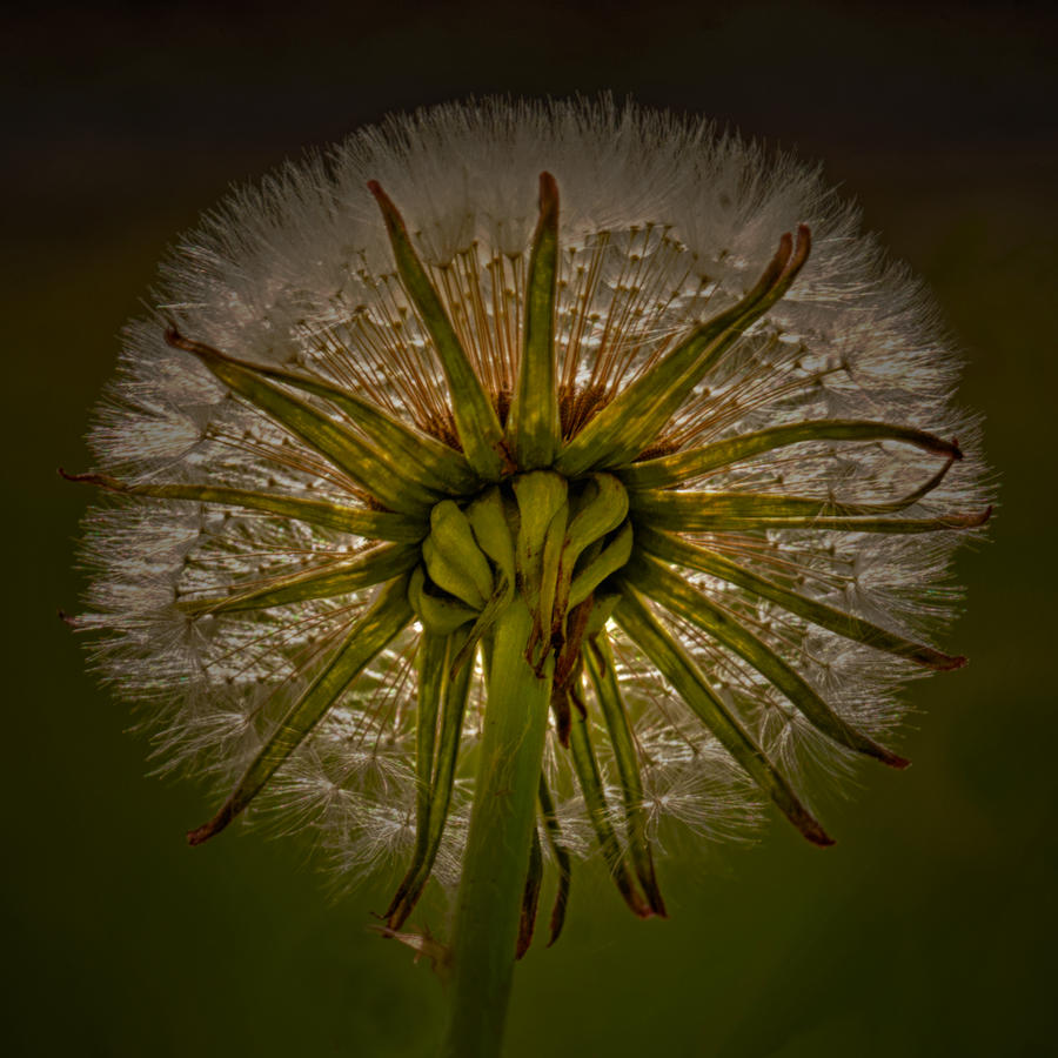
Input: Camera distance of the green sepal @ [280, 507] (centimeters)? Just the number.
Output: 7.9
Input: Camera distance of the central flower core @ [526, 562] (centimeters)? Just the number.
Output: 7.6
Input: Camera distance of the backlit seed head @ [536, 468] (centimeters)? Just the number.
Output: 7.7
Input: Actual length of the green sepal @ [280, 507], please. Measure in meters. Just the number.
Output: 0.018
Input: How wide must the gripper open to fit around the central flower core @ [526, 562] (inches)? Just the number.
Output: 0.4
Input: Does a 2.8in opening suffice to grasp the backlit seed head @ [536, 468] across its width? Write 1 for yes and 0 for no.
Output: 1
